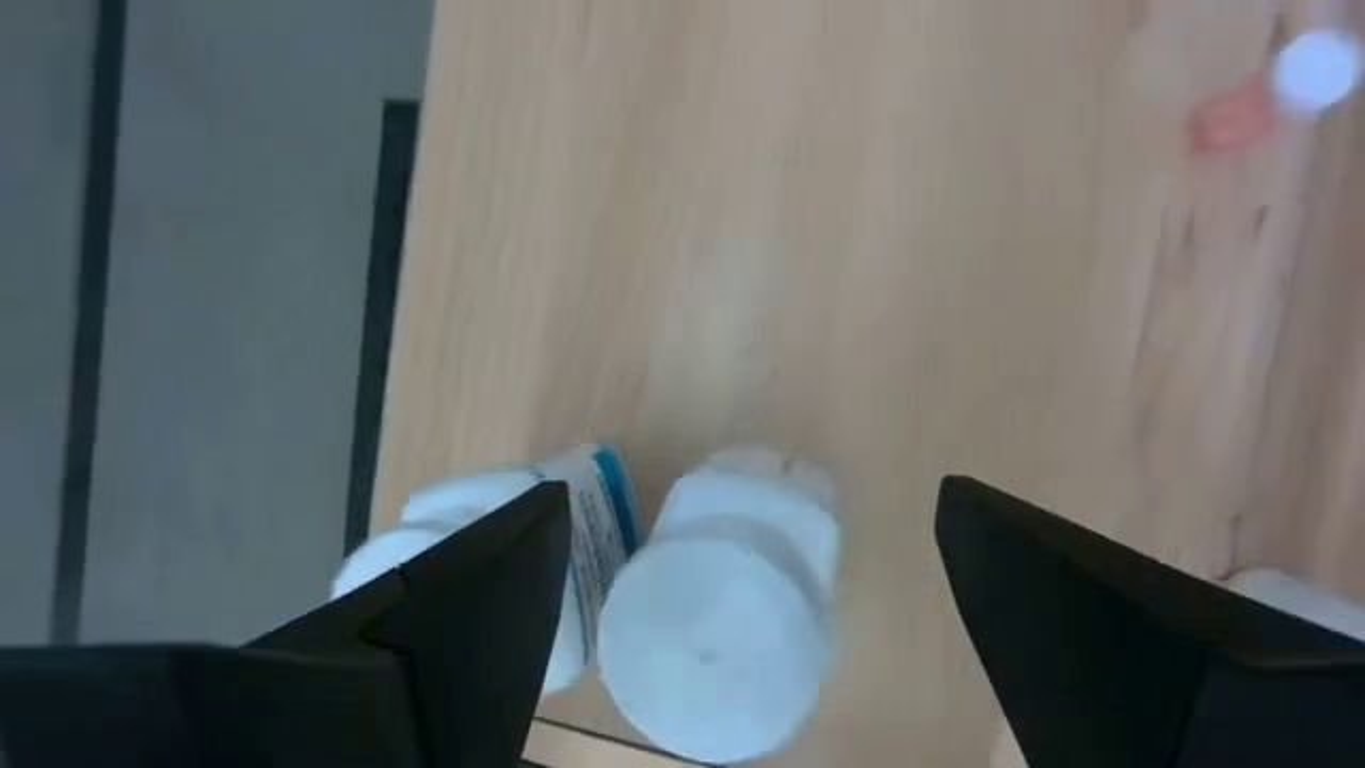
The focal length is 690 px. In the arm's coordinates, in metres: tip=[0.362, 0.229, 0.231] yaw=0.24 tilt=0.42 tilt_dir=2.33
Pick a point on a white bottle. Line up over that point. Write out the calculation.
White bottle: at (717, 615)
Going straight down, the gripper lands at: (770, 491)
Error right in the image ~ -0.006 m
Error up in the image ~ -0.018 m
Image right, in the arm's axes = (cos(yaw), sin(yaw)) = (cos(0.24), sin(0.24)) = (0.971, 0.238)
Image up, in the arm's axes = (-sin(yaw), cos(yaw)) = (-0.238, 0.971)
Move = error right * image right + error up * image up = -0.006 * (0.971, 0.238) + (-0.018) * (-0.238, 0.971) = (-0.002, -0.019) m
Target = tip + move = (0.362, 0.229) + (-0.002, -0.019) = (0.360, 0.210) m
Length of the move = sqrt((-0.002)**2 + (-0.019)**2) = 0.019 m
Lined up to begin with (within 0.02 m)? 0.019 < 0.02, so yes
